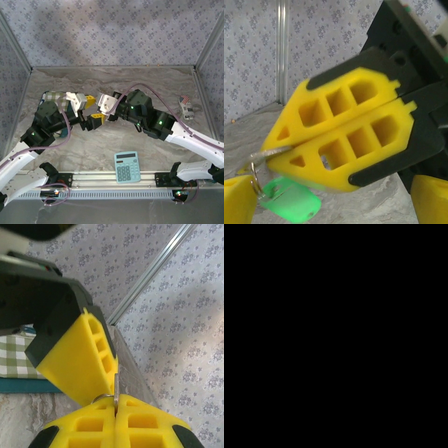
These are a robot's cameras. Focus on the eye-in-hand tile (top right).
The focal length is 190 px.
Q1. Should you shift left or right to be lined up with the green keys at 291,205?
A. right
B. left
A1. B. left

